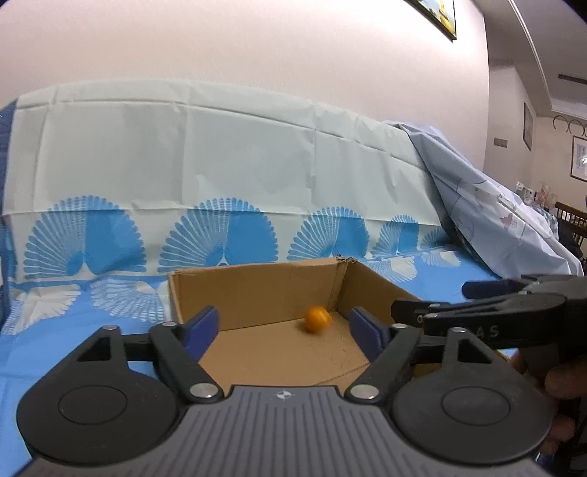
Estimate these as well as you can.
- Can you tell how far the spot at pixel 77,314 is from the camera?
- Approximately 0.361 m.
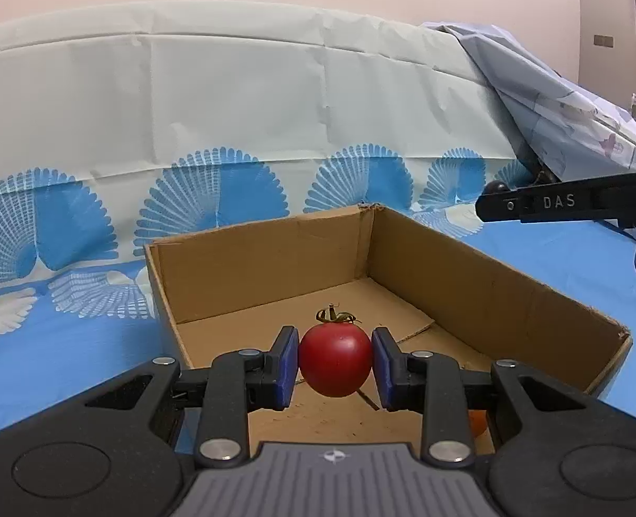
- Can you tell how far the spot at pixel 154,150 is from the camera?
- Approximately 0.541 m.
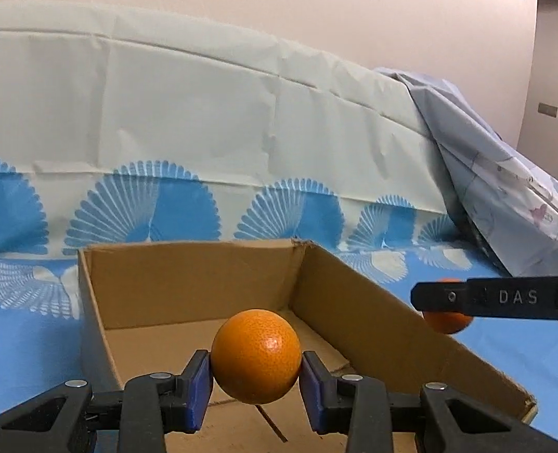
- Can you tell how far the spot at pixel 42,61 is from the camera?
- Approximately 0.460 m.
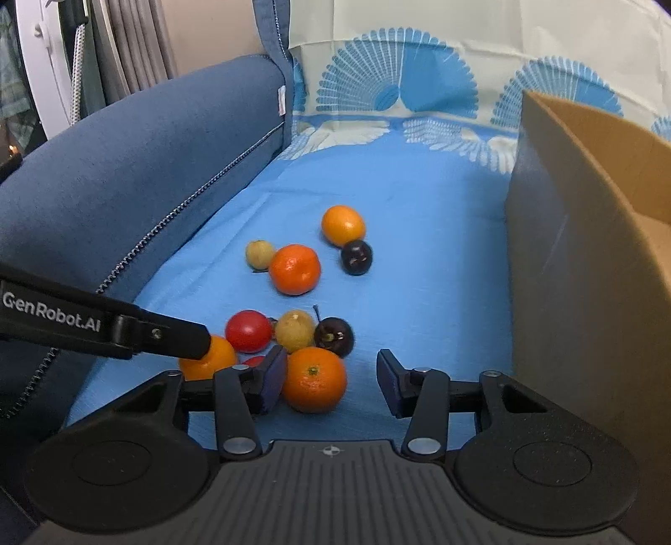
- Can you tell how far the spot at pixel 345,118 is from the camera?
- Approximately 0.496 m.
